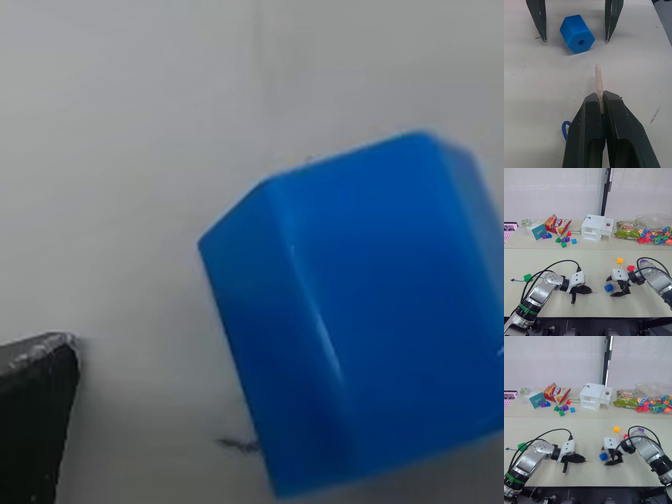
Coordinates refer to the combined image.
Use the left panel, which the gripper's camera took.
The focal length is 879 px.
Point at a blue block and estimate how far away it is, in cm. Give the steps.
Position in the image: (380, 311)
Opposite edges: (326, 160), (425, 458)
Size in the image = √((425 − 326)² + (458 − 160)²) = 314 px
True size ≈ 3.0 cm
Depth = focal length × true size / size in the image = 879 × 3.0 / 314 = 8.4 cm
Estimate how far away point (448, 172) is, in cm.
8.5
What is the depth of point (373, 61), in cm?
10.7
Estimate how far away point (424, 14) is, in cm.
10.8
